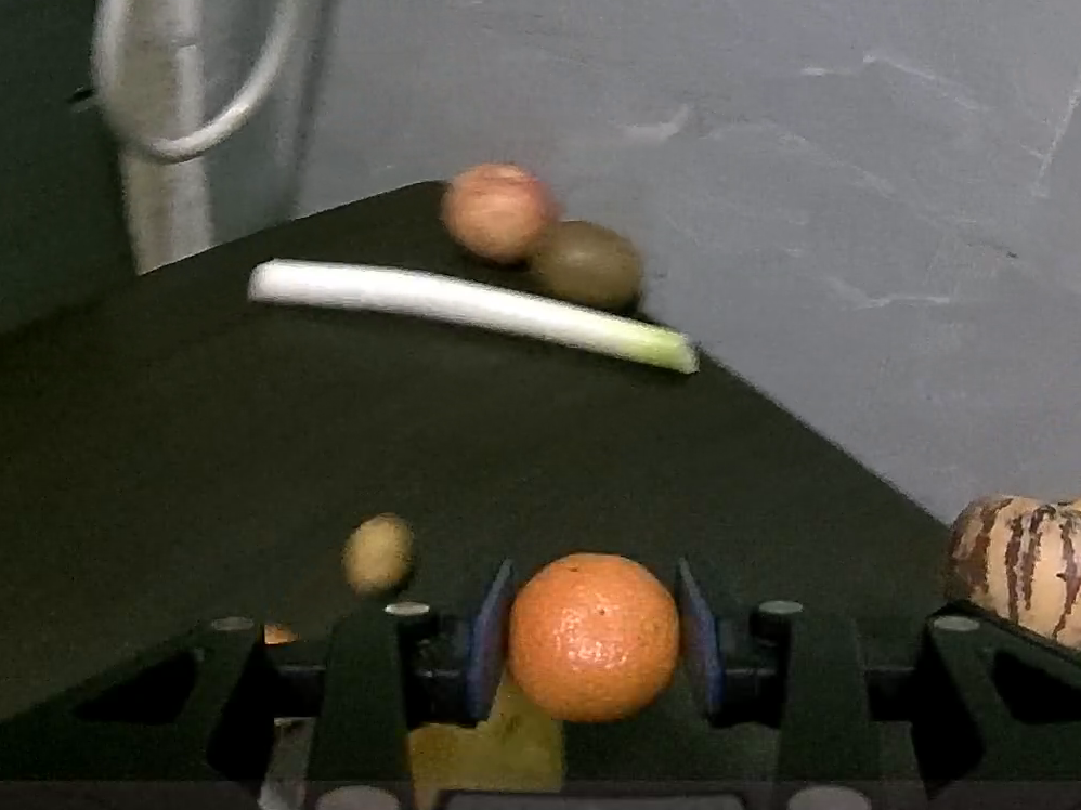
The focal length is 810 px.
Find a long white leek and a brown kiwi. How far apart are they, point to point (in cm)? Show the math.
Long white leek: pixel (468, 300), depth ≈ 43.2 cm
Brown kiwi: pixel (587, 262), depth ≈ 45.1 cm
Difference in the image plane ≈ 6.8 cm
Depth difference = 45.1 − 43.2 = 1.9 cm
Distance = √(difference in the image plane² + depth difference²) = √(6.8² + 1.9²) = 7.1 cm
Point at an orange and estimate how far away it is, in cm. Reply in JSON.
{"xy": [593, 637], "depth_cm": 13.2}
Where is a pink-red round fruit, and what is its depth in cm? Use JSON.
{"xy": [497, 208], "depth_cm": 47.1}
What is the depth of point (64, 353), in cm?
36.3
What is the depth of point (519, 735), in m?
0.222
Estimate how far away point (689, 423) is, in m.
0.422
